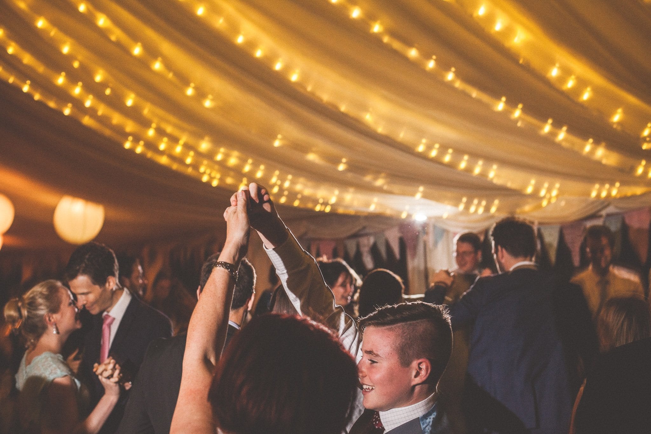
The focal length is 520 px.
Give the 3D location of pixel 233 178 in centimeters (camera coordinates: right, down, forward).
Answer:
(-88, -36, 493)

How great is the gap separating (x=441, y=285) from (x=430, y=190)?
2.05 m

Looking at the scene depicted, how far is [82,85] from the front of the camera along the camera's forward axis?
3.46 metres

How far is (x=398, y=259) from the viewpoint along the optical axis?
6273 millimetres

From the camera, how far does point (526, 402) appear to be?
232cm

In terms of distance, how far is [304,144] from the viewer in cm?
394

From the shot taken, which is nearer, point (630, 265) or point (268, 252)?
point (268, 252)

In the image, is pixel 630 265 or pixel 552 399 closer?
pixel 552 399

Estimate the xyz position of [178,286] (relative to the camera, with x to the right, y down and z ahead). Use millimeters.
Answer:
(-1382, 653, 4859)

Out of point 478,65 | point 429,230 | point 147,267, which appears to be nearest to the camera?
point 478,65

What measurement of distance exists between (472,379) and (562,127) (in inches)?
66.0

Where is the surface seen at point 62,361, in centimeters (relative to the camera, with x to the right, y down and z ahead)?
(-118, 65, 232)

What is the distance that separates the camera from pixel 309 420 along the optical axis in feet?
2.75

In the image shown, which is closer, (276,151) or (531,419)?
(531,419)

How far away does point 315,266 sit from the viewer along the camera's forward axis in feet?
4.89

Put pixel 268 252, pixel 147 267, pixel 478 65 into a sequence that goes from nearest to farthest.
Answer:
pixel 268 252, pixel 478 65, pixel 147 267

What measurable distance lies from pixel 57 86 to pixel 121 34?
743 mm

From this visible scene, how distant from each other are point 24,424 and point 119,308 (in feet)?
2.23

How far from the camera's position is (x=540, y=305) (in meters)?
2.40

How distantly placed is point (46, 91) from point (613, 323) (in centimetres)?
352

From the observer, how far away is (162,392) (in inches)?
65.3

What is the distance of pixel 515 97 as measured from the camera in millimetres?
2914

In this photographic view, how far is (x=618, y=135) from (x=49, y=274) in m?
9.18
